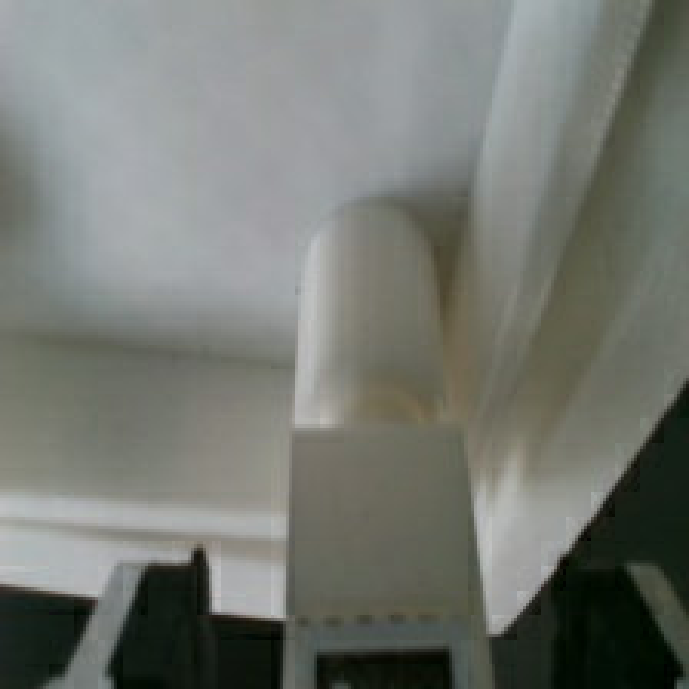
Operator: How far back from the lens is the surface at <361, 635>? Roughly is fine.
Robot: 6 cm
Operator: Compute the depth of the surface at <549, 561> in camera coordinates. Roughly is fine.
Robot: 12 cm
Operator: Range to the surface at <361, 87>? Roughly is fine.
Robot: 9 cm
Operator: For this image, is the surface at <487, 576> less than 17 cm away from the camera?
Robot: Yes
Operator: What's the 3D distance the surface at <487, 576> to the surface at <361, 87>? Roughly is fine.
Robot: 8 cm
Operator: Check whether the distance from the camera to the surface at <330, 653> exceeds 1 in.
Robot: Yes
